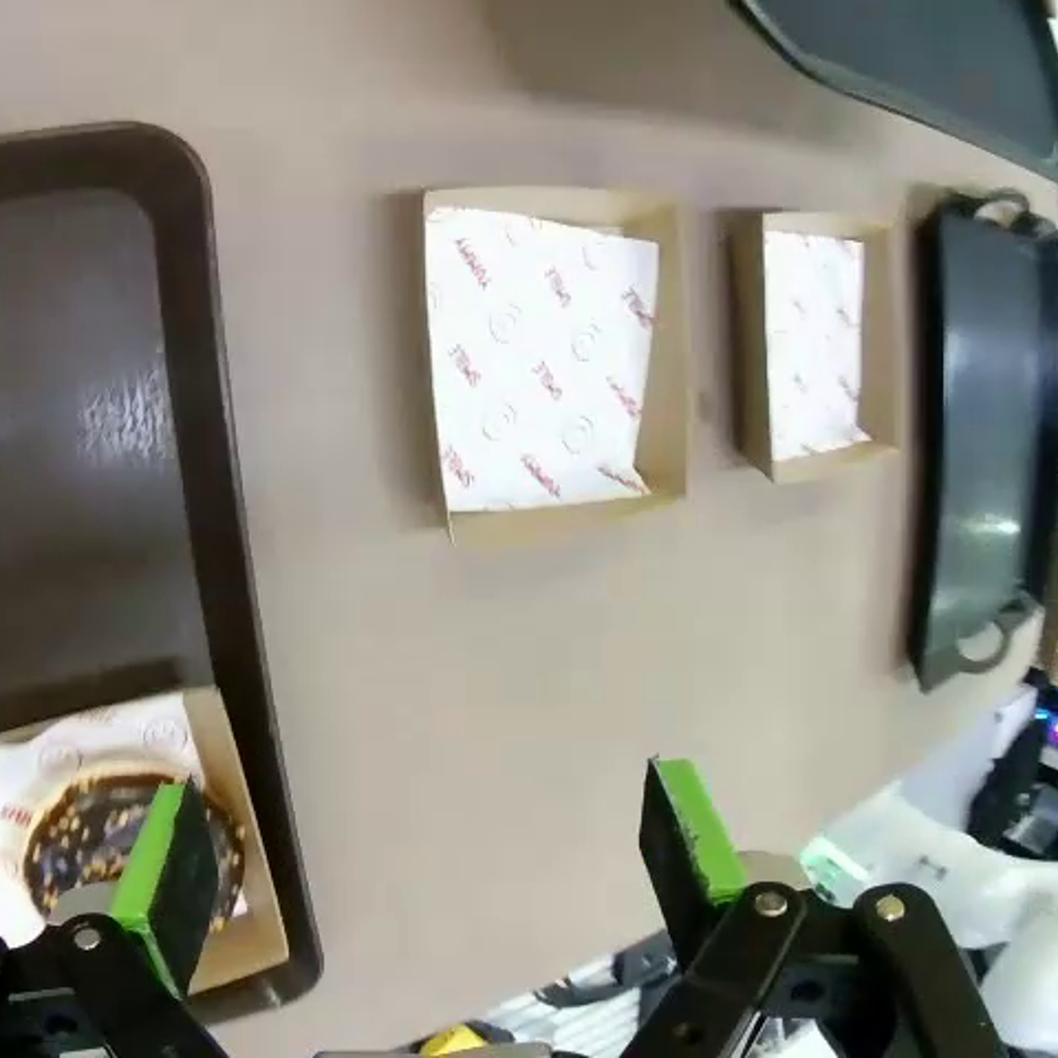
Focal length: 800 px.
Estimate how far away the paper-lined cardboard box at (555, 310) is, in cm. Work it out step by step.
Actual span: about 15.3 cm
Edge pixels: (548, 187), (569, 528)
Span in pixels = sqrt((569 - 548)^2 + (528 - 187)^2) = 342 px
Depth = focal length * actual span / span in pixels = 800 * 15.3 / 342 = 35.8 cm
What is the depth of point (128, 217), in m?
0.26
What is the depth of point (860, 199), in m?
0.43
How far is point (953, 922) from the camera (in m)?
0.66
